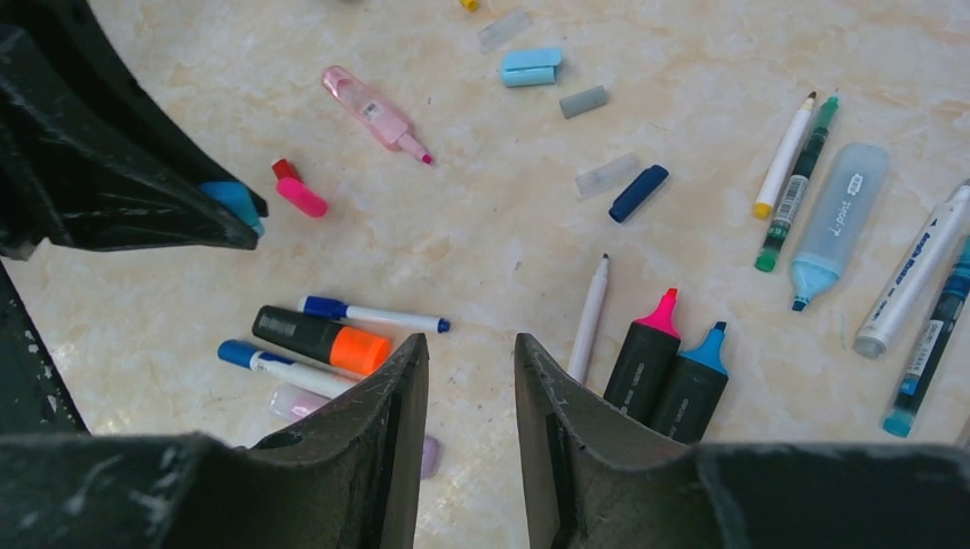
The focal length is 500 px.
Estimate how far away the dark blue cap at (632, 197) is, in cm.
30.7
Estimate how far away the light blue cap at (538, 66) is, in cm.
35.3
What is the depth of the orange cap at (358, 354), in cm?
31.7
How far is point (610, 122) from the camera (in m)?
0.33
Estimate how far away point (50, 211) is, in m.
0.21
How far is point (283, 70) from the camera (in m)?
0.44
